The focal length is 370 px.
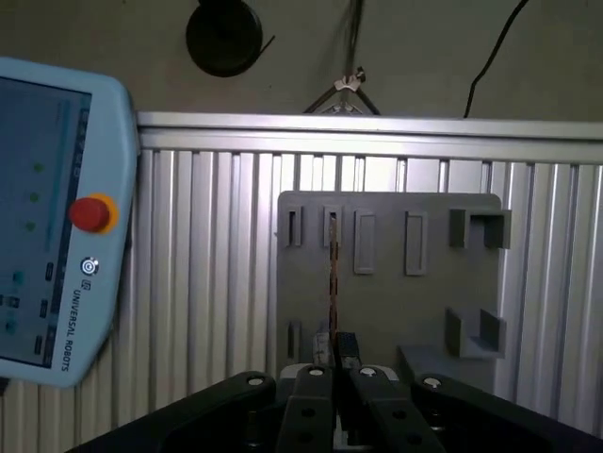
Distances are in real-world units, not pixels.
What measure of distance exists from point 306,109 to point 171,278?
2.719ft

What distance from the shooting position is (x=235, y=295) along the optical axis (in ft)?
1.210

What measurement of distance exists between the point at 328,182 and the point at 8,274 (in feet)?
1.034

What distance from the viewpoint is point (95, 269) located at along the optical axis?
33.8 cm

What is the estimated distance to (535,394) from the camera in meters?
0.355

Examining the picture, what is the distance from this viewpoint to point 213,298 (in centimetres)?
37.0

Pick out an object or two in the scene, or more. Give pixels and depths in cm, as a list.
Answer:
- ribbed aluminium table (208, 284): 36.8 cm
- teach pendant (47, 217): 34.3 cm
- grey tray (386, 312): 35.3 cm

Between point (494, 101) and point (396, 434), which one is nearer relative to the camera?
point (396, 434)

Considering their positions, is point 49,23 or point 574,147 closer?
point 574,147

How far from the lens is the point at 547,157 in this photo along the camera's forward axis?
0.344 m

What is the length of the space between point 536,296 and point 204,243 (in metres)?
0.323

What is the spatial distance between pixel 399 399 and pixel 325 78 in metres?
1.191

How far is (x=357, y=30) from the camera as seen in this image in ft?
3.811

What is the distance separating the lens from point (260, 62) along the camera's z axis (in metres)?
1.183

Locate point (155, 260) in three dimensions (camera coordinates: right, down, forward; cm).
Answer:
(-14.7, 3.0, 37.3)

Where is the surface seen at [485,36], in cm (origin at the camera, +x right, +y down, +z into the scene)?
(56.6, -59.7, 113.5)

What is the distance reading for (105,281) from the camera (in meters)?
0.340

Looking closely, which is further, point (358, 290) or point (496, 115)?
point (496, 115)
